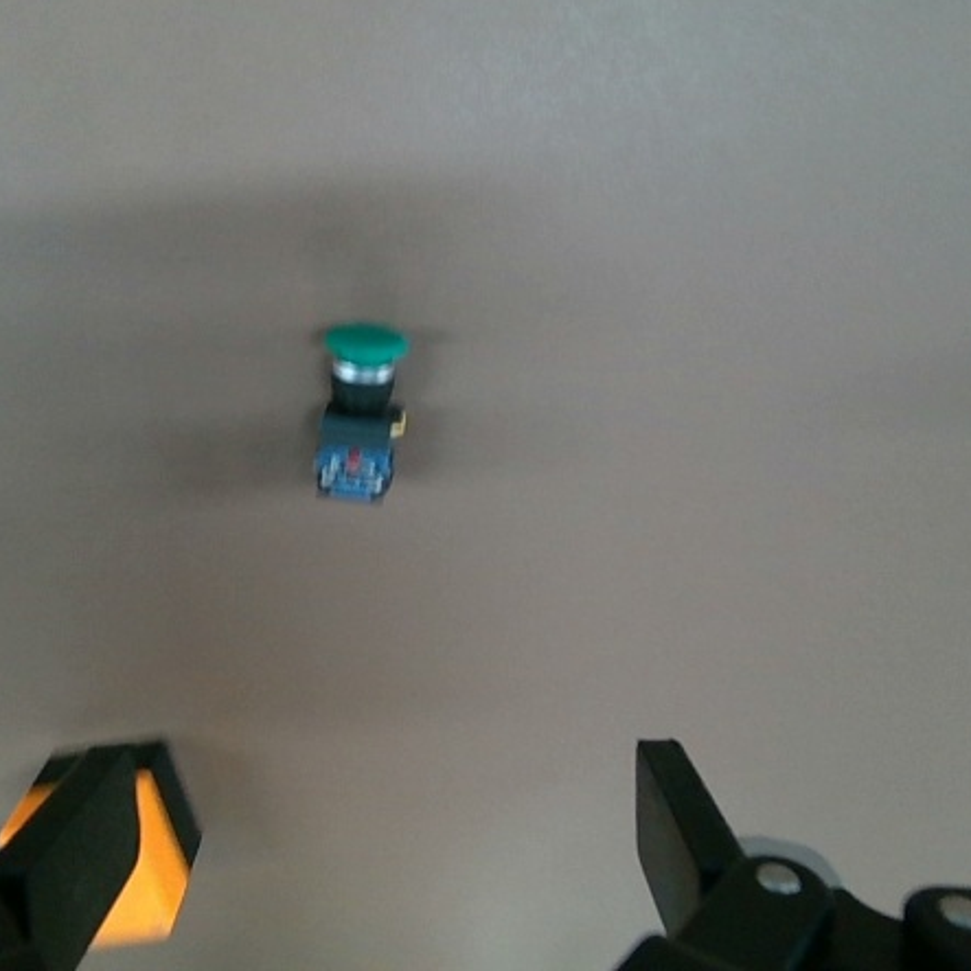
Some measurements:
Q: Where does the round green cap seen at [362, 345] lie vertically with respect to the gripper's line of approach, according to the wrist camera? (in cm)
A: up: 8.0
Q: In image terms, is the round green cap seen at [362, 345] left of the end effector? Return a boolean.
A: True
Q: How much reach is still needed along the approach axis to get level with the round green cap seen at [362, 345]? (in cm) Just the number.
A: 22.9
